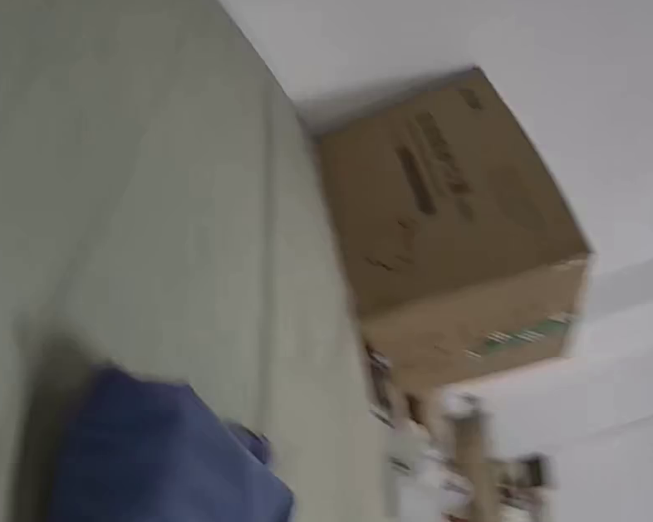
<question>Which is farther out, point (x=552, y=180) or point (x=99, y=3)?</question>
<answer>Point (x=552, y=180), it's more distant.</answer>
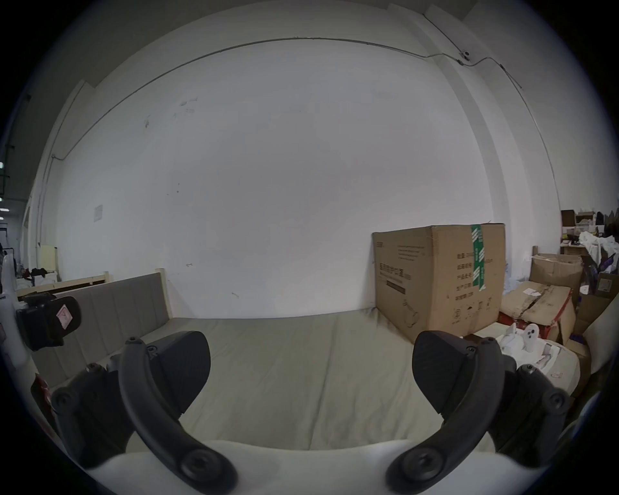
<question>Which is farther out, point (x=216, y=368) or point (x=174, y=298)?</question>
<answer>Point (x=174, y=298), it's more distant.</answer>
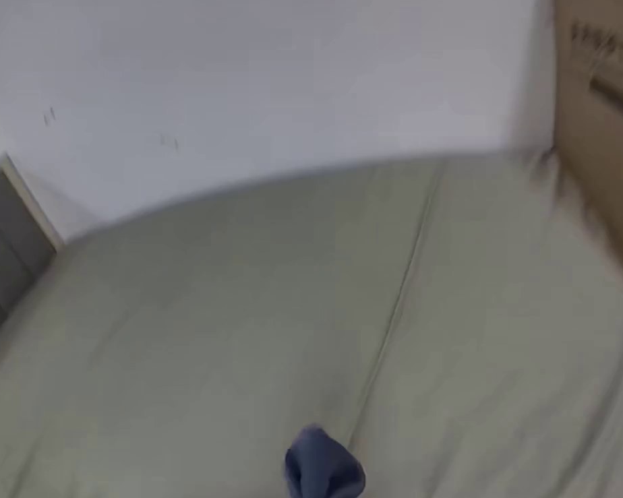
<question>Which is farther out, point (x=27, y=193) or point (x=472, y=273)?</question>
<answer>Point (x=27, y=193), it's more distant.</answer>
